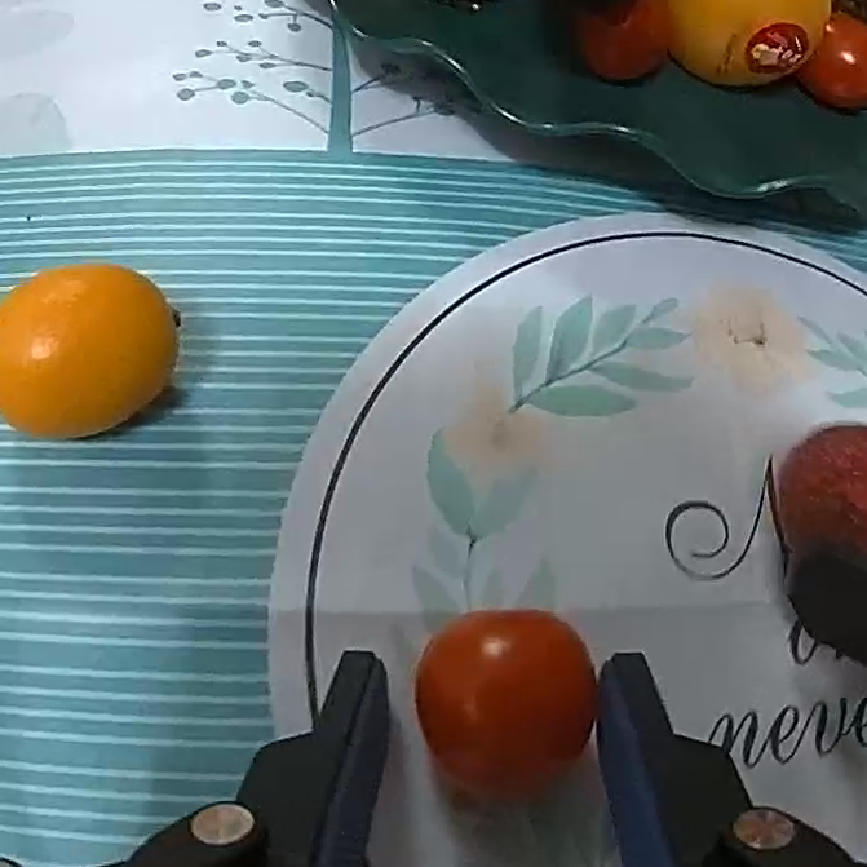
(1) Gust hitting the lychee on its centre-facing side: would it move left or right in the photo?
Solution: right
(2) Should a gripper that must stay clear of the lychee avoid moving left from the loose orange located at <75, 346>, as seen by the camera?
Solution: no
(3) Would a line sliding down from the top of the photo reach the lychee before the loose orange located at <75, 346>?
Solution: no
(4) If you index the photo as a matrix with rows counted from the top, does the small red tomato located at <507, 703> sit in a later row than the lychee?
Solution: yes
(5) Consider two statements: the loose orange located at <75, 346> is to the right of the small red tomato located at <507, 703>, and the loose orange located at <75, 346> is to the left of the small red tomato located at <507, 703>. Which statement fails, the first claim or the second claim?
Solution: the first claim
